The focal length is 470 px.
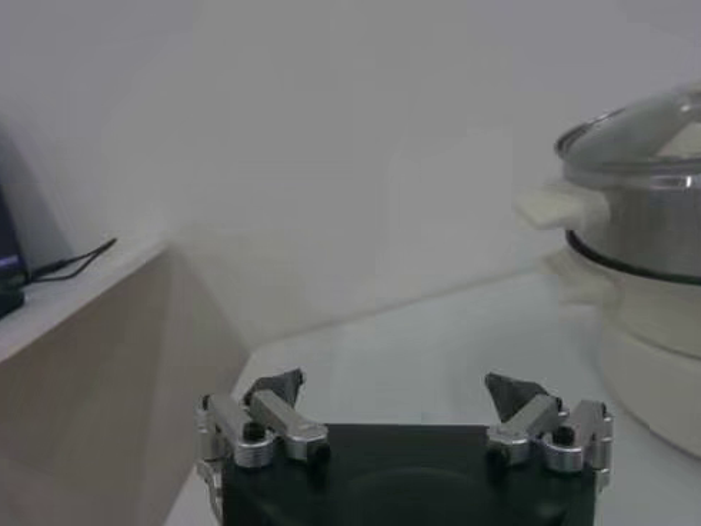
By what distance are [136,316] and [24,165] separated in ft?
0.854

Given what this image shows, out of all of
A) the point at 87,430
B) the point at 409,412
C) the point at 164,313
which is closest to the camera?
the point at 409,412

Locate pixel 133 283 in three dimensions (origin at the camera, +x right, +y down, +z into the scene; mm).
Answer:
(-324, 31, 720)

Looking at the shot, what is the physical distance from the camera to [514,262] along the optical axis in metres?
0.663

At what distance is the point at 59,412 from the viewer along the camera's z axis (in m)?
0.801

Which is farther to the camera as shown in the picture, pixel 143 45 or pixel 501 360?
pixel 143 45

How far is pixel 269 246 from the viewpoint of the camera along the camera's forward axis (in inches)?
27.18

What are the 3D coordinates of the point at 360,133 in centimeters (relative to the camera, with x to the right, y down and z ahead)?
(1.4, -17.2, 62.8)

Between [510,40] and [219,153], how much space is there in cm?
40.3

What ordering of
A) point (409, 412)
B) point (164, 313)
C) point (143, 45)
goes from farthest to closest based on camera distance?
1. point (164, 313)
2. point (143, 45)
3. point (409, 412)

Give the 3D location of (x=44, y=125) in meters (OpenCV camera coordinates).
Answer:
(-0.418, -0.188, 0.664)

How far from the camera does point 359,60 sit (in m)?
0.597

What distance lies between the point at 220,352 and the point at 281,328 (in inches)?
4.33

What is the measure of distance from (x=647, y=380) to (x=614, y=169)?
158 millimetres

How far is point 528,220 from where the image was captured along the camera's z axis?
0.321 m

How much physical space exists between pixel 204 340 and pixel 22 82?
432 millimetres

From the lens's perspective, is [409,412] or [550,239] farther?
[550,239]

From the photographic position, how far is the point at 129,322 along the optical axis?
74.1 centimetres

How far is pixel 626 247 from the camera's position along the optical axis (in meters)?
0.290

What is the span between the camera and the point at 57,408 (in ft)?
2.621

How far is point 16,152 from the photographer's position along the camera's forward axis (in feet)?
2.223

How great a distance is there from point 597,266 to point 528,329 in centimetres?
23.1

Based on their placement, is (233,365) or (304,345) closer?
(304,345)
